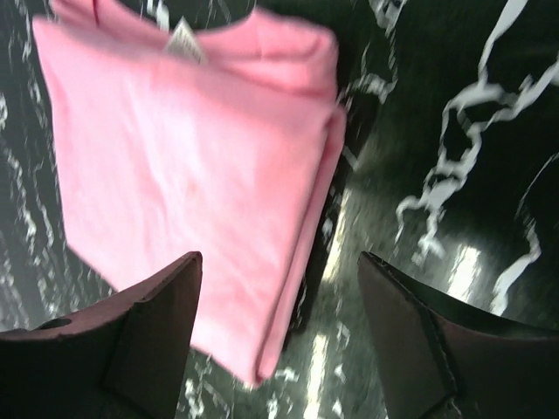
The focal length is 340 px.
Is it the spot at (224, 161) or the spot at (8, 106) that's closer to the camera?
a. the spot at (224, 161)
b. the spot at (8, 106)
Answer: a
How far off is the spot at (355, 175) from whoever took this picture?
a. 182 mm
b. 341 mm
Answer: a
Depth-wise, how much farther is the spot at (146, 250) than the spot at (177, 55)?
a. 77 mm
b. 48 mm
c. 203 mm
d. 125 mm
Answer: b
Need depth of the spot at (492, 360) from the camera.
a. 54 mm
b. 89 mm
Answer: a
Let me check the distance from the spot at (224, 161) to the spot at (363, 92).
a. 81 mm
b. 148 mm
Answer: a
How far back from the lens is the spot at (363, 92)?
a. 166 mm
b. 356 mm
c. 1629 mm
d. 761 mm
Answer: a
